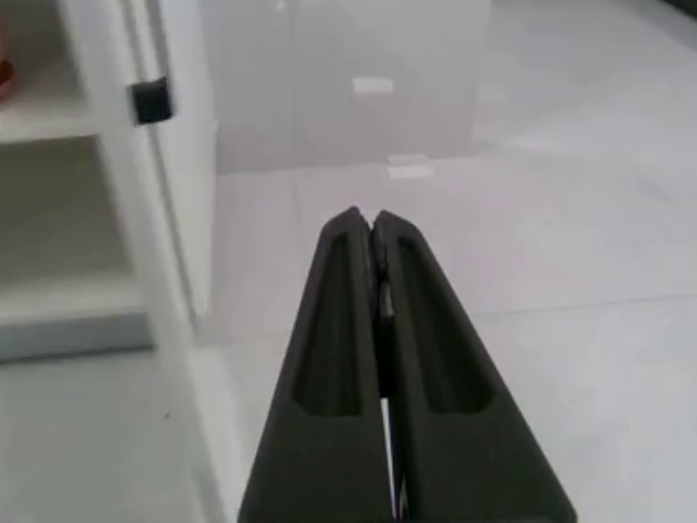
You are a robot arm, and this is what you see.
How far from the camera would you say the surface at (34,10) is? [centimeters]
About 94 centimeters
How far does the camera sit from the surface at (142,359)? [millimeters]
About 922 millimeters
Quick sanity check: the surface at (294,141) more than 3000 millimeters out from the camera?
Nope
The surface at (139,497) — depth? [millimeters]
About 763 millimeters
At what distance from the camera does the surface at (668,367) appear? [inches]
About 37 inches
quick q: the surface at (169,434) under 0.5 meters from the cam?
Nope
